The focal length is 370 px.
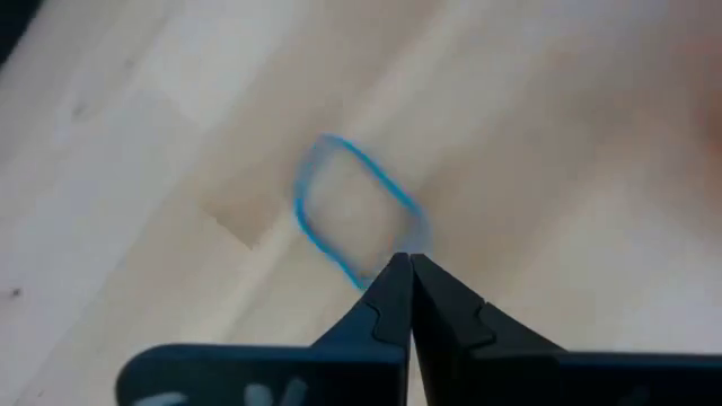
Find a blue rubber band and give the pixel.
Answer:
(337, 209)

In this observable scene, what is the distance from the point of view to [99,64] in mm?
157

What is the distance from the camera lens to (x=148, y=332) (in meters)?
0.16

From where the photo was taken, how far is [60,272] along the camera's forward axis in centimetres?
16.4

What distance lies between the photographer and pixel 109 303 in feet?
0.54

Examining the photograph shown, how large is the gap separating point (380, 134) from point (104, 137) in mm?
121

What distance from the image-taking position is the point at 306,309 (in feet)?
0.52

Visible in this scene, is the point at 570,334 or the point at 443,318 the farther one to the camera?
the point at 570,334

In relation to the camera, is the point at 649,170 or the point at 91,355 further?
the point at 91,355

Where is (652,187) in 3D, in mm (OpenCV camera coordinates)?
(115, -8, 144)

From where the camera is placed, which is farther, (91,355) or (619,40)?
(91,355)

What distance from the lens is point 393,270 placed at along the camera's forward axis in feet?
0.30

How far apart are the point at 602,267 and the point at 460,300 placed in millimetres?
107

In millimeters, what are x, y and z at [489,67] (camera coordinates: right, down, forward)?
(50, -56, 145)

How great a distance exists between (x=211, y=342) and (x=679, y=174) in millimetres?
207

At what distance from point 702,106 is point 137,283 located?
0.24 metres

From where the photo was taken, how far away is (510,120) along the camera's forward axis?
146 millimetres

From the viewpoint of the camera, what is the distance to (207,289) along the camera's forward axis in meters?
0.16
